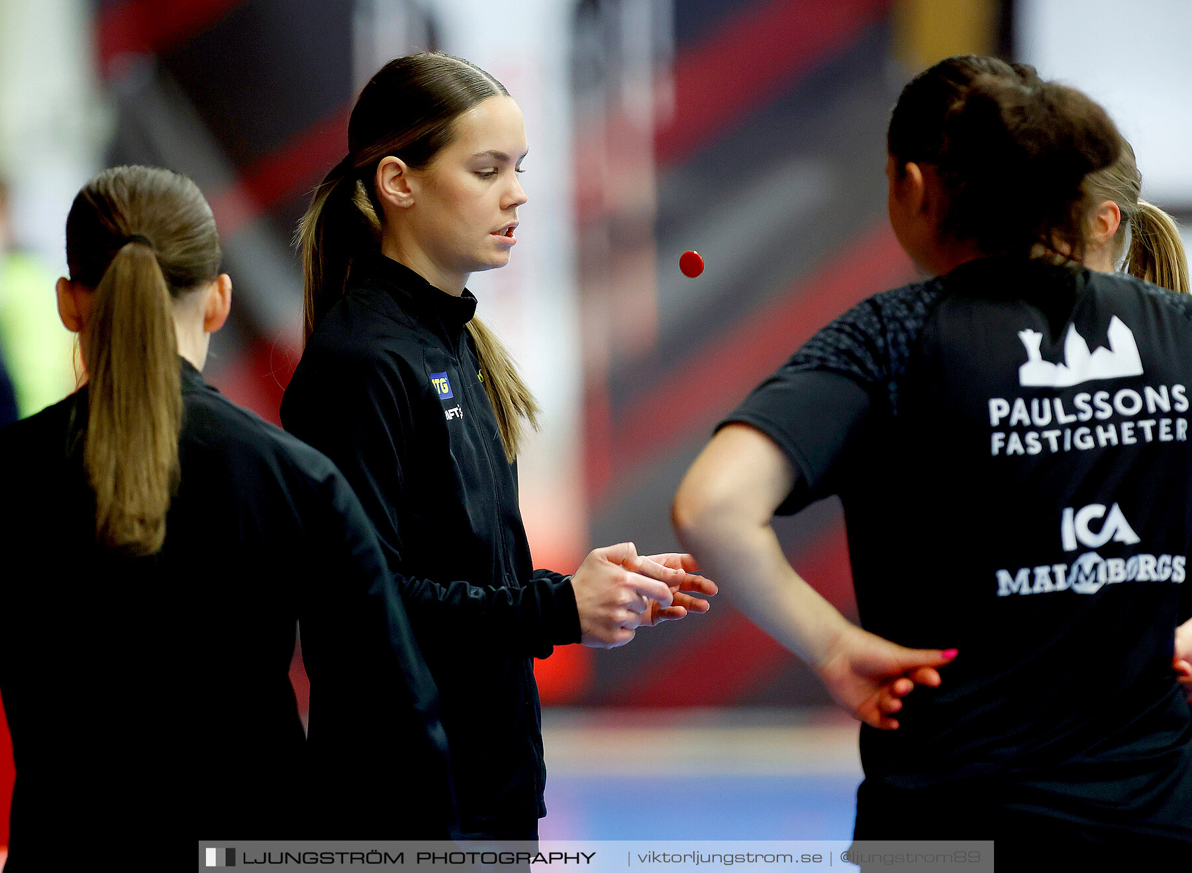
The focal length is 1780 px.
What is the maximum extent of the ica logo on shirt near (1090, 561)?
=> Roughly 16 cm at its longest.
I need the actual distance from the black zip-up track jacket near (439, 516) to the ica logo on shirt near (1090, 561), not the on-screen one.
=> About 64 cm apart.
